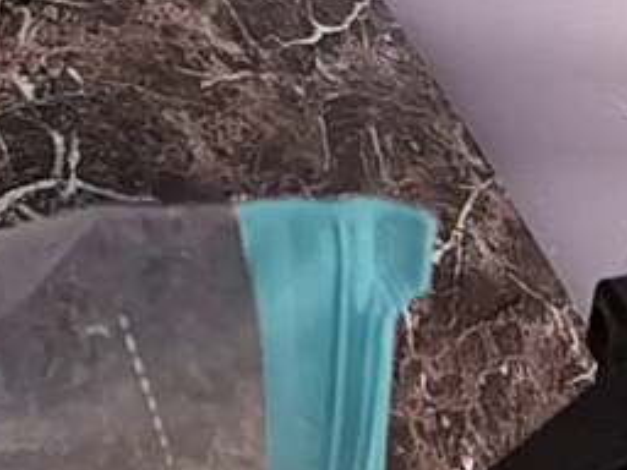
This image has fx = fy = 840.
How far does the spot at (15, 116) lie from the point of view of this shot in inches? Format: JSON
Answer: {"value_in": 13.0}
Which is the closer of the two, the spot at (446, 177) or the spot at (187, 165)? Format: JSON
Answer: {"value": "spot at (187, 165)"}
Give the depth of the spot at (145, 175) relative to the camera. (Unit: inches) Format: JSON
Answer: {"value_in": 14.6}
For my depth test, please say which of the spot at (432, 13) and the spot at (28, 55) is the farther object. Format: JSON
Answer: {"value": "spot at (432, 13)"}
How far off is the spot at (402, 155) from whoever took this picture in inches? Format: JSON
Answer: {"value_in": 21.9}
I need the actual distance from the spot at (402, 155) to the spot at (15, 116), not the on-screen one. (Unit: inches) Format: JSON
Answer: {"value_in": 11.4}
